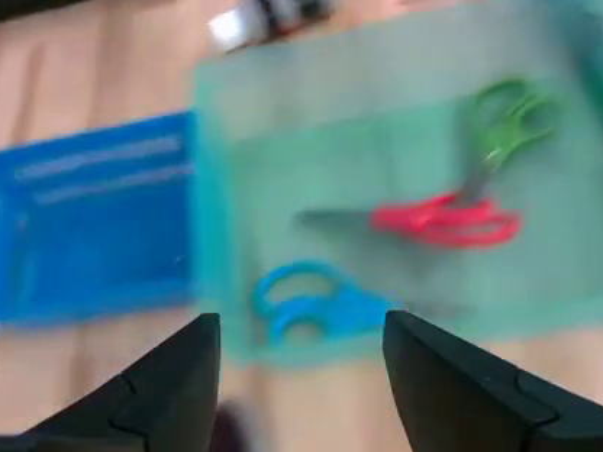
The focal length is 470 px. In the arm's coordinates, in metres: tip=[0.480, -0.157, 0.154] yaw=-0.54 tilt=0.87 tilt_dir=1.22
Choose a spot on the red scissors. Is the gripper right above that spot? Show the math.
Red scissors: at (458, 219)
Where the gripper would land: (351, 433)
Offset right in the picture ≈ 0.067 m
Offset up in the picture ≈ 0.106 m
Picture right, in the arm's axes = (cos(yaw), sin(yaw)) = (cos(-0.54), sin(-0.54)) = (0.858, -0.514)
Picture up, in the arm's axes = (-sin(yaw), cos(yaw)) = (0.514, 0.858)
Move = offset right * picture right + offset up * picture up = 0.067 * (0.858, -0.514) + 0.106 * (0.514, 0.858) = (0.112, 0.057) m
New position = tip + move = (0.480, -0.157) + (0.112, 0.057) = (0.592, -0.100) m
Distance to move = sqrt(0.112^2 + 0.057^2) = 0.126 m
Lined up (within 0.02 m)? 0.126 >= 0.02, so no
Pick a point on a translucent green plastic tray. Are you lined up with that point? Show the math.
Translucent green plastic tray: at (325, 110)
Where the gripper would land: (351, 433)
Offset right in the picture ≈ -0.002 m
Offset up in the picture ≈ 0.215 m
Picture right, in the arm's axes = (cos(yaw), sin(yaw)) = (cos(-0.54), sin(-0.54)) = (0.858, -0.514)
Picture up, in the arm's axes = (-sin(yaw), cos(yaw)) = (0.514, 0.858)
Move = offset right * picture right + offset up * picture up = -0.002 * (0.858, -0.514) + 0.215 * (0.514, 0.858) = (0.109, 0.185) m
New position = tip + move = (0.480, -0.157) + (0.109, 0.185) = (0.589, 0.028) m
Distance to move = sqrt(0.109^2 + 0.185^2) = 0.215 m
Lined up (within 0.02 m)? 0.215 >= 0.02, so no
